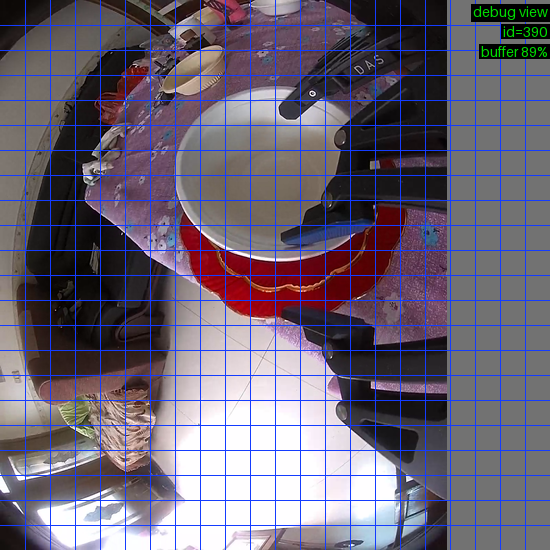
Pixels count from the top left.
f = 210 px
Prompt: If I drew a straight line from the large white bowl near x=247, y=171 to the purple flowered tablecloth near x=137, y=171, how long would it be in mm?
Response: 304

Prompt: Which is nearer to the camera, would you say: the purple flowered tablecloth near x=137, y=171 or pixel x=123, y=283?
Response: purple flowered tablecloth near x=137, y=171

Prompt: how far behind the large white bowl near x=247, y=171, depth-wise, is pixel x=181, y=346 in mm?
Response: 1138

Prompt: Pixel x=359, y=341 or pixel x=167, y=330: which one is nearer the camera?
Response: pixel x=359, y=341

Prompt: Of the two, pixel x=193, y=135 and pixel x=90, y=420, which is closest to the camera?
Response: pixel x=193, y=135

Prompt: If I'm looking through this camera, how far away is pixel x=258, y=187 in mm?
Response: 157

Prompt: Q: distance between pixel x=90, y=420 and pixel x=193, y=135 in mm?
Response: 2494

